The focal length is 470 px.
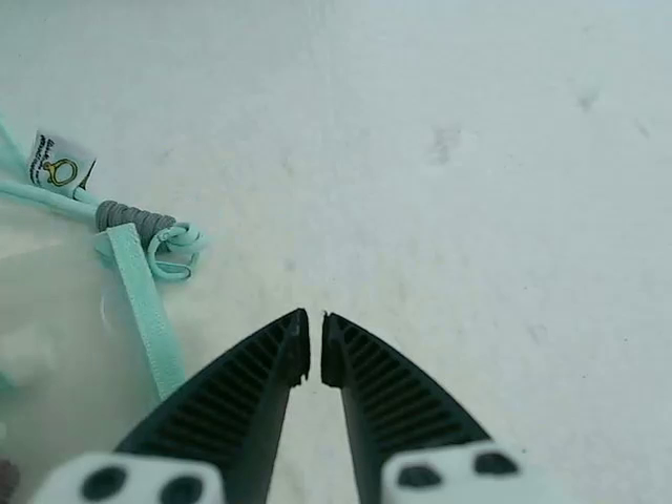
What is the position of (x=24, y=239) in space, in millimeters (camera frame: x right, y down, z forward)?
(-159, -6, 235)

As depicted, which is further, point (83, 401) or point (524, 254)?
point (524, 254)

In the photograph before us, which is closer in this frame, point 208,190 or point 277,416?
point 277,416

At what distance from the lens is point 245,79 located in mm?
318

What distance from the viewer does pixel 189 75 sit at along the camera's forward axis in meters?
0.311

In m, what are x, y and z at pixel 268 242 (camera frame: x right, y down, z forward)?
(-0.042, -0.006, 0.257)

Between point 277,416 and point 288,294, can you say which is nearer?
point 277,416

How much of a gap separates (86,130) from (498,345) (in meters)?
0.260

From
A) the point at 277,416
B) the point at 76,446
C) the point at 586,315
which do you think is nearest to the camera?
the point at 277,416

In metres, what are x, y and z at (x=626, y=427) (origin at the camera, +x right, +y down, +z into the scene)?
(0.140, 0.088, 0.238)

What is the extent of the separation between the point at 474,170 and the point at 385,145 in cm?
6.1

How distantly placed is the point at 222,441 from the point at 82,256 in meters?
0.184

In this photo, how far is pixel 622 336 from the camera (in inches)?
10.51

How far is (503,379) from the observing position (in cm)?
24.0

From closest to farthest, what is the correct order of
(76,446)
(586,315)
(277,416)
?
(277,416) < (76,446) < (586,315)

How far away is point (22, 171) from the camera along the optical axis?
0.255 m

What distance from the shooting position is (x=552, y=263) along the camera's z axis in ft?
0.945

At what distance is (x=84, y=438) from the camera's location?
0.652 feet

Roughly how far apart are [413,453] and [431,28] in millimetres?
381

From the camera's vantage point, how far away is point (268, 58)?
33.4 cm

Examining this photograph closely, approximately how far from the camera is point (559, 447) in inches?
8.92

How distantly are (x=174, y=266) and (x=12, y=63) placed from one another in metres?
0.183

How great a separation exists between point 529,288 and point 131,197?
0.227m
